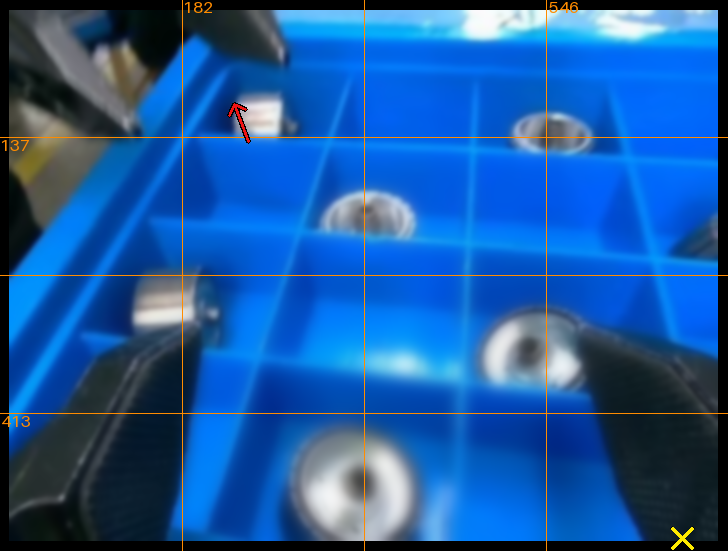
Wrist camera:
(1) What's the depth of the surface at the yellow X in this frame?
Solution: around 7 centimeters
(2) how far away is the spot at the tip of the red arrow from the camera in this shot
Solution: around 24 centimeters
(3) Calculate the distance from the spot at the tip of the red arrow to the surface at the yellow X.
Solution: around 22 centimeters
